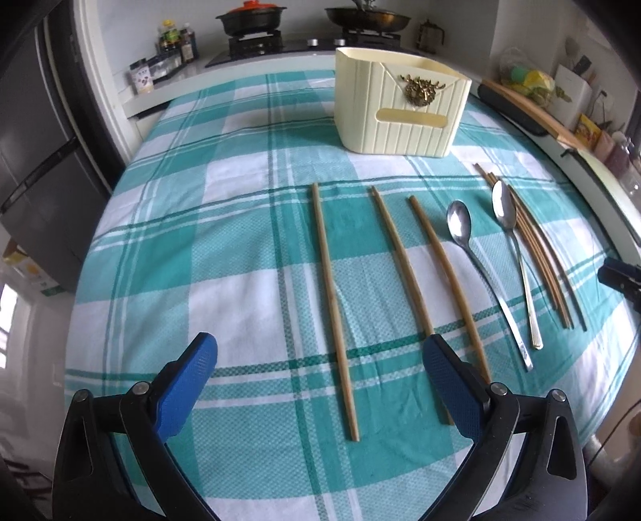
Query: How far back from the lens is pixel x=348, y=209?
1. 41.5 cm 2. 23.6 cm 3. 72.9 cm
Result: 2
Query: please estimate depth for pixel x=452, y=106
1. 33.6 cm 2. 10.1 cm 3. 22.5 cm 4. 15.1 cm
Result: 3
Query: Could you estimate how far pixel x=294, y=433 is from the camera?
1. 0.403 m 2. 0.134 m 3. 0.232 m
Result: 2
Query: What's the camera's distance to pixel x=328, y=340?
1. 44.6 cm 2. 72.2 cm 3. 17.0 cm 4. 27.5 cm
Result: 3
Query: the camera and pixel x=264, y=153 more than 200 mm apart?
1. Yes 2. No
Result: 1
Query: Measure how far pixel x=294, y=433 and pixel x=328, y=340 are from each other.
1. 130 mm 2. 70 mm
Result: 2
